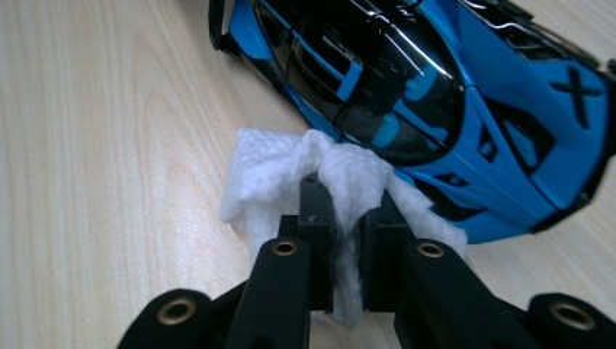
real distance the white wipe at [342, 189] to the surface at [220, 18]: 106 mm
further back: the surface at [288, 71] or the white wipe at [342, 189]: the surface at [288, 71]
the surface at [141, 197] depth value: 124 mm
farther from viewpoint the surface at [224, 146] vs the surface at [346, 333]: the surface at [224, 146]
nearer the camera, the surface at [220, 18] or the surface at [342, 284]: the surface at [342, 284]
